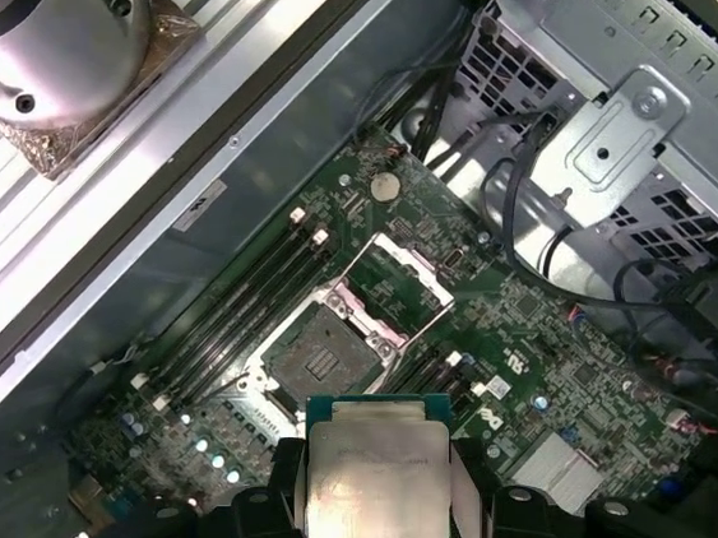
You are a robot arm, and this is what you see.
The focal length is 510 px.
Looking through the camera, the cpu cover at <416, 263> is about 0.339 meters away.
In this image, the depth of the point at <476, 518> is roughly 0.120 meters.
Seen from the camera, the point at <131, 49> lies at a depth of 0.345 meters.
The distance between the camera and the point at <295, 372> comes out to 0.331 meters.
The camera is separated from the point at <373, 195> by 0.337 meters.
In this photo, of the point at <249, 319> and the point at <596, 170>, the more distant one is the point at <249, 319>.
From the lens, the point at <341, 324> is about 0.332 meters away.
